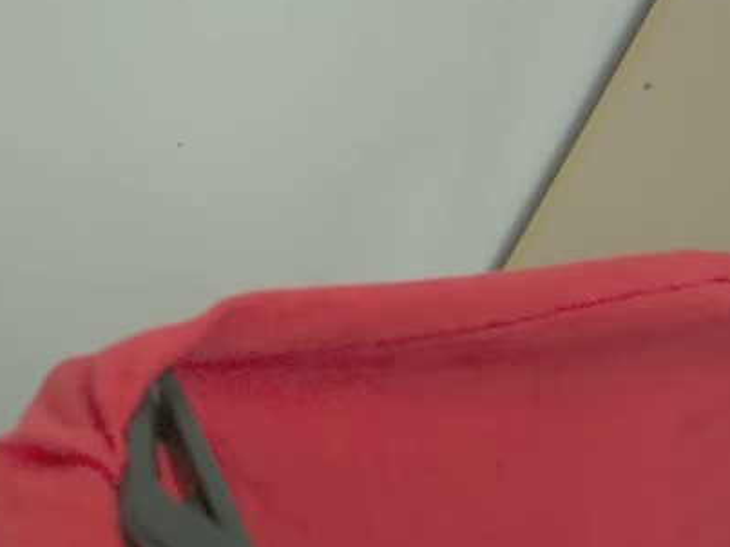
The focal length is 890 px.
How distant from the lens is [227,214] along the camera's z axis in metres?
0.854

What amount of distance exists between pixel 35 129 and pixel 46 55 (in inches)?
2.23

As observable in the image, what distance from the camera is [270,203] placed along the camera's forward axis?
2.947ft

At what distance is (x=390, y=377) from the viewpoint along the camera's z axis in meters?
0.158

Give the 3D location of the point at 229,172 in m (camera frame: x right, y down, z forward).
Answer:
(-0.122, -0.092, 0.821)

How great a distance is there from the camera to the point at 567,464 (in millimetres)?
189

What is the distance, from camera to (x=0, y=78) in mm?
564

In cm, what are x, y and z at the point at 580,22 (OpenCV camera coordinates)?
(25.5, -31.0, 121.2)

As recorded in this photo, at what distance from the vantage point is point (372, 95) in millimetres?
935

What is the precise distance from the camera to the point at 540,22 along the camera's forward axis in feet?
3.711

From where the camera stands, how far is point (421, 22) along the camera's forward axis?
93.9 cm

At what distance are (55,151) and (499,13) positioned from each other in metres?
0.581

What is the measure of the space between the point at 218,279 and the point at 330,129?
0.612 ft

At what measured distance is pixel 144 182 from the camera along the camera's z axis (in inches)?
29.02

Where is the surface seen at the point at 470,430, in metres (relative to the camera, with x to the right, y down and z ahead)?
(0.017, 0.028, 0.172)

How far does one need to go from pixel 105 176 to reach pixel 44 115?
9.5cm

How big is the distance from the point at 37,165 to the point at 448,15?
1.649 ft
